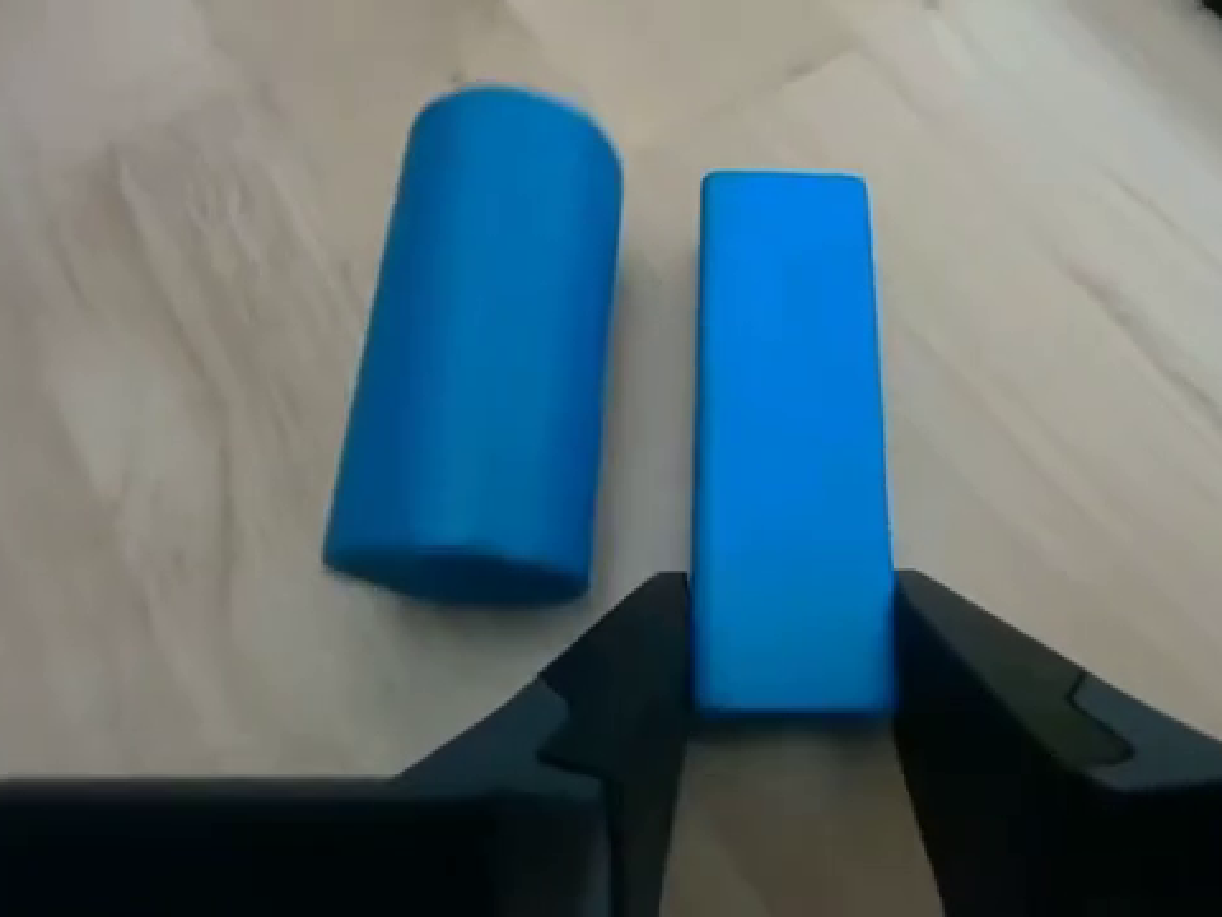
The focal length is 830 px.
The picture puts the blue block at 793,543 at a depth of 8.7cm.
Physically, the blue block at 793,543 is about 6.3cm in length.
A gripper closing on the blue block at 793,543 needs an opening of about 2.0cm.
